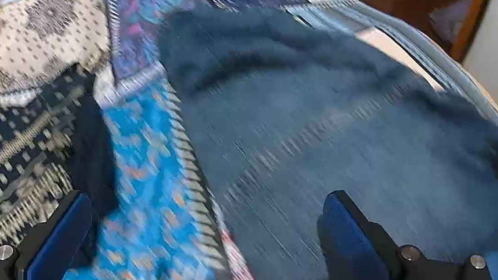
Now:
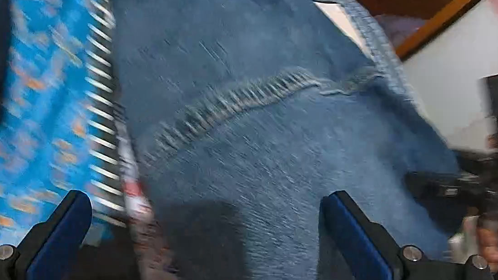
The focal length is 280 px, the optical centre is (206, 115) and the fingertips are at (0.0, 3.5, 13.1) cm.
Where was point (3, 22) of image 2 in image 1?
[100, 132]
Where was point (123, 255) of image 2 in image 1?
out of view
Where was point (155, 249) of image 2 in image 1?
[249, 279]
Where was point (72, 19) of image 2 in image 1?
[154, 120]
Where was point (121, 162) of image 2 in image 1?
[214, 218]
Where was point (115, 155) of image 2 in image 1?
[208, 214]
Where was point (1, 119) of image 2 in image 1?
[117, 205]
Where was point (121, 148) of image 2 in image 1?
[213, 208]
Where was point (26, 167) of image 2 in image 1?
[140, 236]
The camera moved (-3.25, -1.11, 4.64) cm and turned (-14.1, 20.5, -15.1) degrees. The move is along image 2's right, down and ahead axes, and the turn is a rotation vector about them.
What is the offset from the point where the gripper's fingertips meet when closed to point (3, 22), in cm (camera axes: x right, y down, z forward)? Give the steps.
In image 1: (100, 132)
Lens distortion: too large to triangulate
Estimated depth ≈ 19.5 cm
Right of the camera ≈ -18.5 cm
Down from the camera ≈ -8.4 cm
From the fingertips = (right, down, depth) − fingertips = (-18.5, -8.4, 19.5) − (0.0, 3.5, 13.1) = (-18.5, -11.9, 6.4) cm
Between the fingers? no
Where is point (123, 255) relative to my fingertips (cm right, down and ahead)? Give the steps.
In image 1: out of view, so can't triangulate
Estimated depth ≈ 14.8 cm
Right of the camera ≈ -5.0 cm
Down from the camera ≈ 8.4 cm
From the fingertips = (right, down, depth) − fingertips = (-5.0, 8.4, 14.8) − (0.0, 3.5, 13.1) = (-5.0, 4.9, 1.7) cm
Between the fingers? no
